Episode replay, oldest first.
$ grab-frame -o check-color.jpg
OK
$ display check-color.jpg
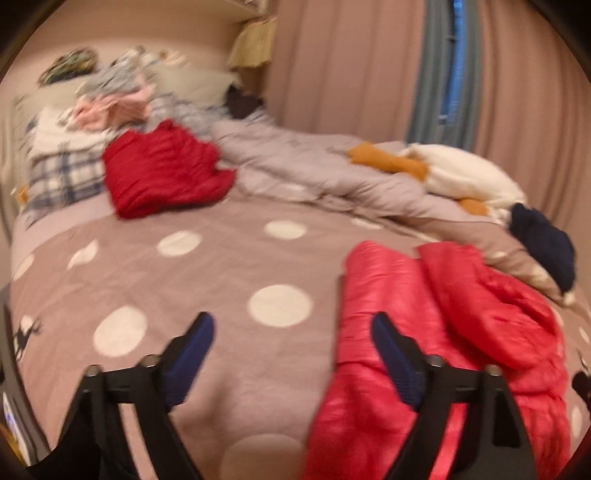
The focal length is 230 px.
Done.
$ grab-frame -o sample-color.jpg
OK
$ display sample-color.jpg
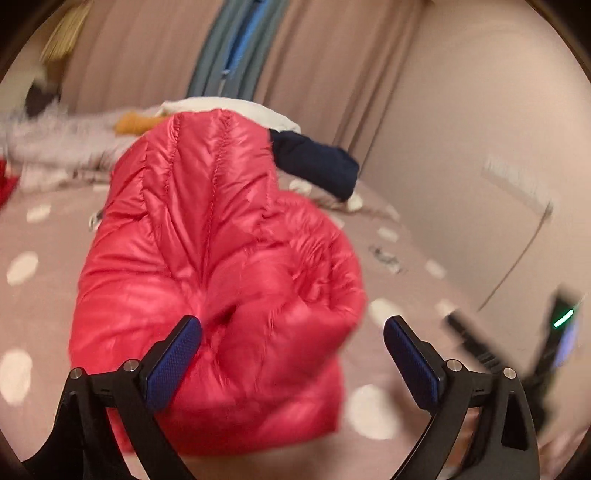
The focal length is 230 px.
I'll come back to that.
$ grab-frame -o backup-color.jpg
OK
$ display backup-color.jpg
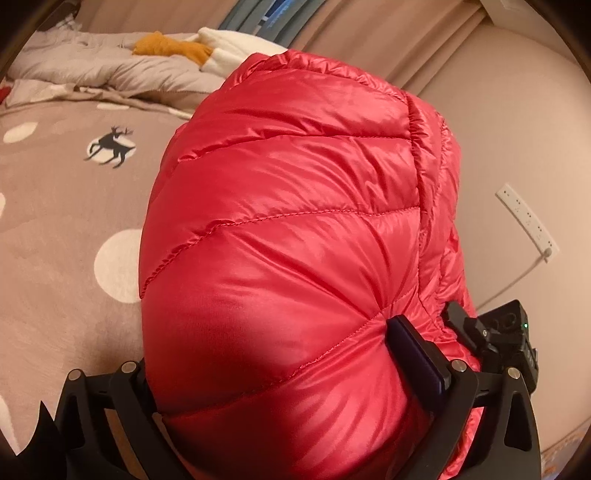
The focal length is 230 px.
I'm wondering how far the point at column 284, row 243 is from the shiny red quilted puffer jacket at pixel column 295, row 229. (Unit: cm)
0.6 centimetres
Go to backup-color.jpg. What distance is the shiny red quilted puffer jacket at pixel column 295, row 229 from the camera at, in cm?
6.9 centimetres
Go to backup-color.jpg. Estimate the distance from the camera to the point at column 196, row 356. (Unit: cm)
5.7 centimetres
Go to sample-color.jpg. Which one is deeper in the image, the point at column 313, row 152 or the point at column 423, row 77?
The point at column 423, row 77
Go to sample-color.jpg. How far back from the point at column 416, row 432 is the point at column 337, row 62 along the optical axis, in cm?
86.1 centimetres
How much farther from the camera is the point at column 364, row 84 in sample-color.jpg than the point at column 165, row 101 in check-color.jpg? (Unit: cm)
54.9 centimetres
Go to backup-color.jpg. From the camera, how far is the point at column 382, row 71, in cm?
97.8 centimetres
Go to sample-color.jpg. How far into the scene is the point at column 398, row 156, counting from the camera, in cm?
123.9 centimetres
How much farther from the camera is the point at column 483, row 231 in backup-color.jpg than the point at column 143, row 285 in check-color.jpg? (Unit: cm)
49.6 centimetres
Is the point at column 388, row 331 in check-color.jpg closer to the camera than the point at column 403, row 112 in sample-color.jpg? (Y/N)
Y
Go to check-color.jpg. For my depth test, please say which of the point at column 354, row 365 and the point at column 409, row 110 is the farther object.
The point at column 409, row 110
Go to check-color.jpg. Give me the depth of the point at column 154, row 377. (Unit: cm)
6.1 centimetres
